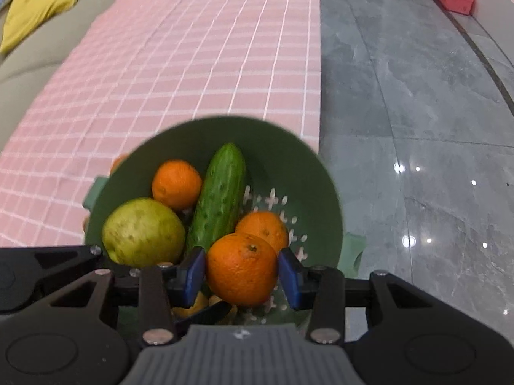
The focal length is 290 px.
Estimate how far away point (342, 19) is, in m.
1.14
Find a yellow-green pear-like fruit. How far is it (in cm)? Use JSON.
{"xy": [142, 231], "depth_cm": 20.0}
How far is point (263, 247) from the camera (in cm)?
13.9
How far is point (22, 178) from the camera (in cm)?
39.0
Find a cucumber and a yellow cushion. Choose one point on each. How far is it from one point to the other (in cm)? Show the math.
Cucumber: pixel (220, 197), depth ≈ 23.5 cm
Yellow cushion: pixel (41, 7), depth ≈ 85.2 cm
Gap across the image ≈ 121.0 cm
Depth gap = 85.2 - 23.5 = 61.7 cm
Distance = √(gap across the image² + depth gap²) = √(121.0² + 61.7²) = 135.8 cm
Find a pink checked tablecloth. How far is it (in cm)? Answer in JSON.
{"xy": [190, 56], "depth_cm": 44.6}
